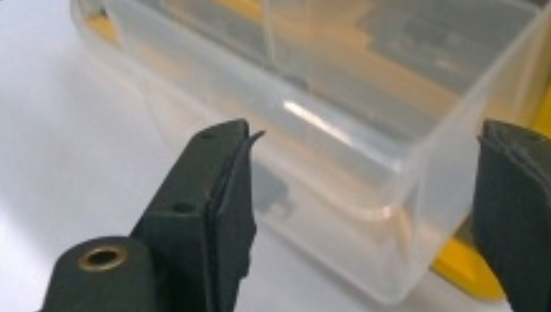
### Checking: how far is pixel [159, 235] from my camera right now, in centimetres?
Roughly 7.6 centimeters.

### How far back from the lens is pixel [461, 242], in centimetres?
Roughly 28.8 centimeters.

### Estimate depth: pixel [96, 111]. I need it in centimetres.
Roughly 42.3 centimeters.

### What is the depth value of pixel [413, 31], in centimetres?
Roughly 18.5 centimeters.

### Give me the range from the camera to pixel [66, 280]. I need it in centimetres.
Roughly 6.8 centimeters.

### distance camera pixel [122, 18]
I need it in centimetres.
Roughly 16.8 centimeters.

